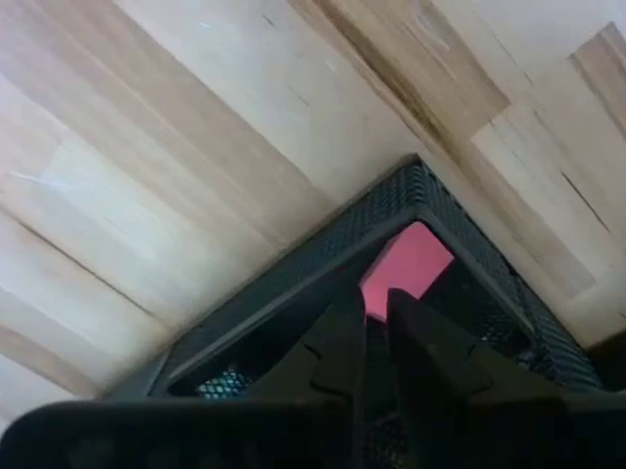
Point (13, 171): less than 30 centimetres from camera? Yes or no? Yes.
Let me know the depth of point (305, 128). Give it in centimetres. 12.5 centimetres.
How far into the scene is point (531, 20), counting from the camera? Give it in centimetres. 9.9 centimetres.
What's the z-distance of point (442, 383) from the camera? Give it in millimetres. 65 millimetres.
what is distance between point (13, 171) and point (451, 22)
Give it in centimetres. 14.8 centimetres.
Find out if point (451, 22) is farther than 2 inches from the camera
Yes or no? Yes.
